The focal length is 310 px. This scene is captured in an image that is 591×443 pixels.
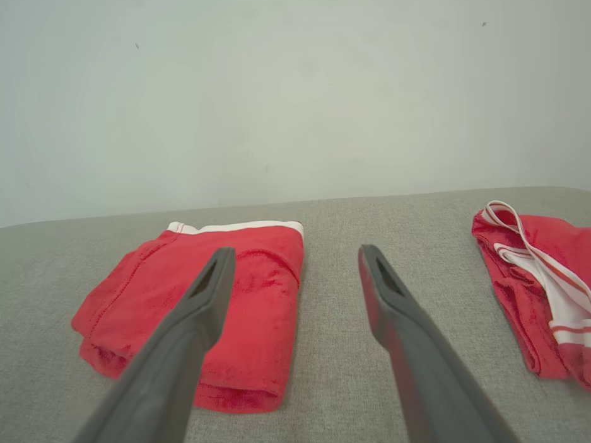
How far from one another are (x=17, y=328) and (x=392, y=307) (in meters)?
0.36

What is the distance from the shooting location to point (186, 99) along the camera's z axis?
0.59m

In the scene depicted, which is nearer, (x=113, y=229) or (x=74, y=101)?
(x=113, y=229)

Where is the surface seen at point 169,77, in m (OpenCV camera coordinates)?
(-0.228, -0.259, 0.583)

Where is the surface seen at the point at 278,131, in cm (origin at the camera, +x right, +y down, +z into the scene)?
(-3.2, -16.9, 59.7)

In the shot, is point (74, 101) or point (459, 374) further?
point (74, 101)

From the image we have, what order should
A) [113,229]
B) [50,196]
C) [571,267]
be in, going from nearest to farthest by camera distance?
1. [571,267]
2. [113,229]
3. [50,196]

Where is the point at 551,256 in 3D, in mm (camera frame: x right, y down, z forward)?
(203, 27, 230)

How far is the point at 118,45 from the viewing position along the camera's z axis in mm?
570

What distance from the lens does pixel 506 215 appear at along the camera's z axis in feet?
0.89

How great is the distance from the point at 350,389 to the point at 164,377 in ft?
0.53

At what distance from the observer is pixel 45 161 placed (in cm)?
69.9

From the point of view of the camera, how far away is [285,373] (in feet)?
0.61

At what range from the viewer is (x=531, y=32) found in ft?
1.54

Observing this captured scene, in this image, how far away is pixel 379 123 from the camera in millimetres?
564

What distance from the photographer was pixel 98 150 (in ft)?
2.19

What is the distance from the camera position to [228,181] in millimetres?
659

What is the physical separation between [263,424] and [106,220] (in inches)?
16.89

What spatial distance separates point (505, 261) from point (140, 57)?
64.5 centimetres

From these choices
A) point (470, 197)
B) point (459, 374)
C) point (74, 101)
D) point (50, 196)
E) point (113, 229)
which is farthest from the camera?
point (50, 196)

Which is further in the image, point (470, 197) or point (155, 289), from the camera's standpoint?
point (470, 197)

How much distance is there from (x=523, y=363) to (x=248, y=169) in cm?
55.2

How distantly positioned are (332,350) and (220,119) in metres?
0.51
